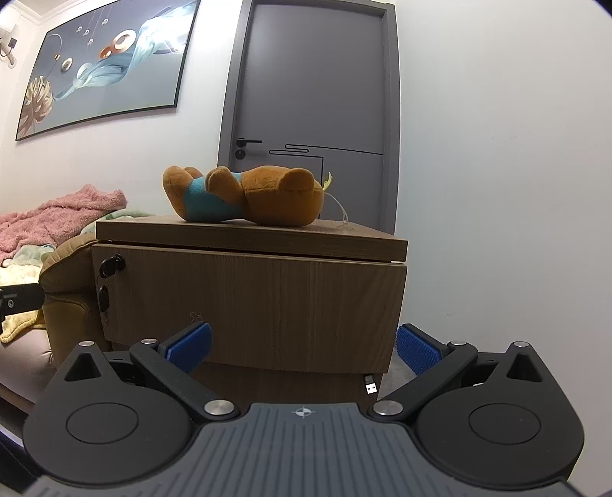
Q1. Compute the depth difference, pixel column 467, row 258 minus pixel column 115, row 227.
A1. 19.2 in

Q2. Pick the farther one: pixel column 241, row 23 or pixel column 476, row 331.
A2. pixel column 241, row 23

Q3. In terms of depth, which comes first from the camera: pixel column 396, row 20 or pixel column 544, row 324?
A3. pixel column 544, row 324

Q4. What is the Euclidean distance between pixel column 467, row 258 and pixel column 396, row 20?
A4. 58.5 in

